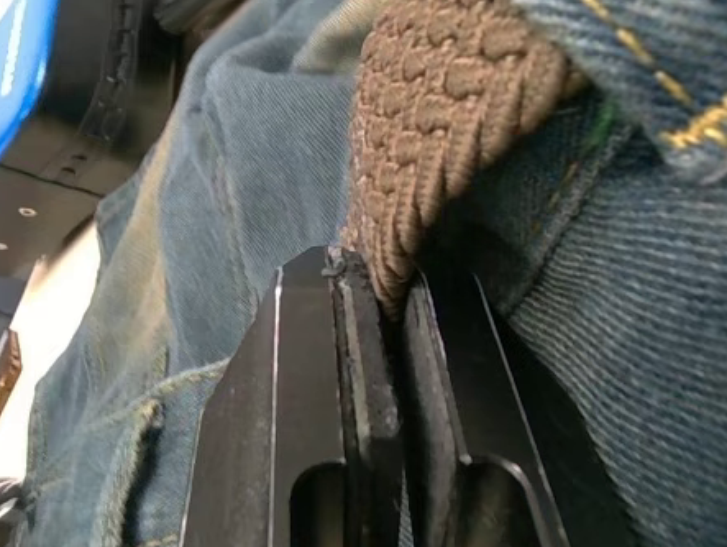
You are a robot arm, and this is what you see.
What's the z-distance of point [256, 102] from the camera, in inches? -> ~5.7 inches
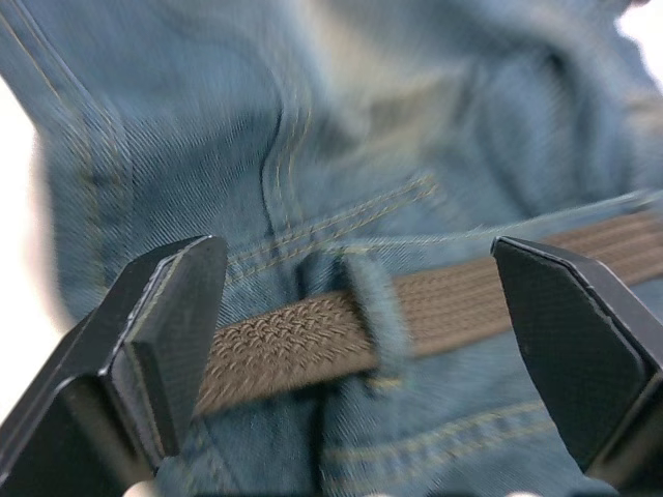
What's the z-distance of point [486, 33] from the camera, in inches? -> ~7.9 inches
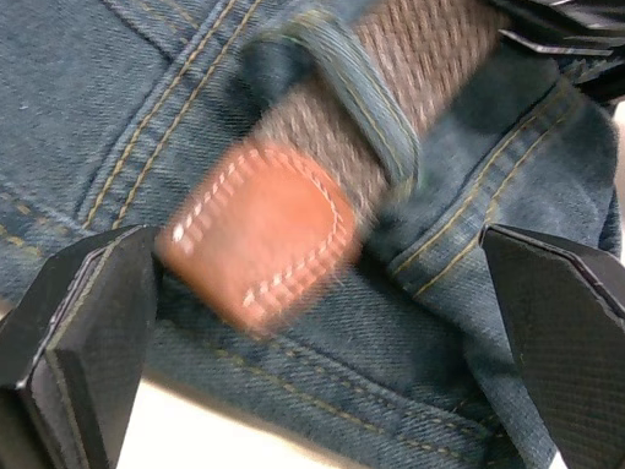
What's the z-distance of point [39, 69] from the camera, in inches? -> ~3.7 inches
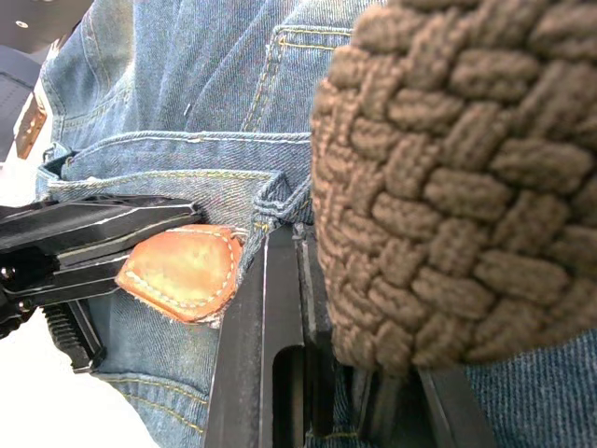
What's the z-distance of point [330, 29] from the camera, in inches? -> ~4.7 inches
